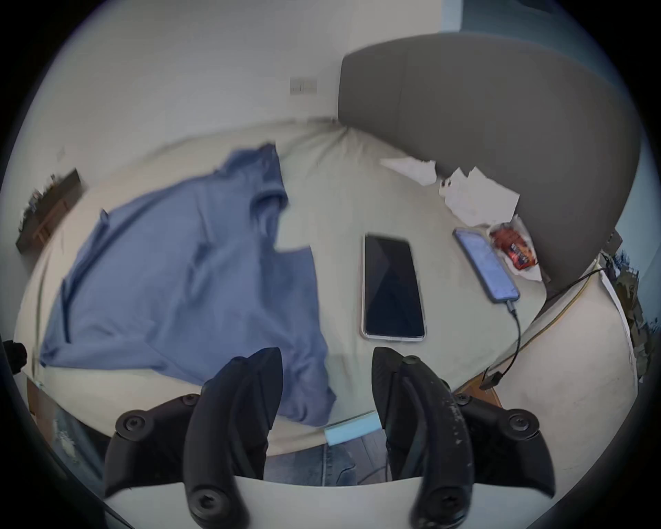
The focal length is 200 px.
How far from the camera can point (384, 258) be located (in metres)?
0.27

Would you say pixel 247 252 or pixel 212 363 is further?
pixel 247 252

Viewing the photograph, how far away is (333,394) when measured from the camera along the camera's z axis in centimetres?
15.0

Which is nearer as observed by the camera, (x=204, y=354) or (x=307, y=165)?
(x=204, y=354)

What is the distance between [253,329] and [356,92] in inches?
44.80

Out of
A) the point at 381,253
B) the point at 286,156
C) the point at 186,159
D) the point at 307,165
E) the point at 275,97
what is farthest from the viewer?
the point at 275,97

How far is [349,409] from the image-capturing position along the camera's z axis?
0.475 feet

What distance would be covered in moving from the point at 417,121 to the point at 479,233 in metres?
0.44

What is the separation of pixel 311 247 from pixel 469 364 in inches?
10.14

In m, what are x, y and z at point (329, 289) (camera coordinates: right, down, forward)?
(-0.001, 0.030, 0.235)

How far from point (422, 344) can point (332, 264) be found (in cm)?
15.1

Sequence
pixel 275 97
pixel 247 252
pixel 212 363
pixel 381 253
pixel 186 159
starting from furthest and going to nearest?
pixel 275 97
pixel 186 159
pixel 381 253
pixel 247 252
pixel 212 363

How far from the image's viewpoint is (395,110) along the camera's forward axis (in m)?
0.56

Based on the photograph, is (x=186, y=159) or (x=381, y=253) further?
(x=186, y=159)

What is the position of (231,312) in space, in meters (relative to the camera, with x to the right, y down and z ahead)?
(-0.112, 0.054, 0.200)

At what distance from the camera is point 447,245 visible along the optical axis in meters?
0.30

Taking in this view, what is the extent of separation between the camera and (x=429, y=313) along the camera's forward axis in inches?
8.38

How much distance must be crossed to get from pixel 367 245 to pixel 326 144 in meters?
0.58

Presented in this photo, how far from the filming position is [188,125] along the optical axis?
83.5 cm

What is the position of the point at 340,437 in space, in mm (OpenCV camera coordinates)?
(8, 140, 118)

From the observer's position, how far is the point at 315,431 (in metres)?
0.13

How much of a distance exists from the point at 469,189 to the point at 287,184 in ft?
1.41

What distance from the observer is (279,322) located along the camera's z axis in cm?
19.5
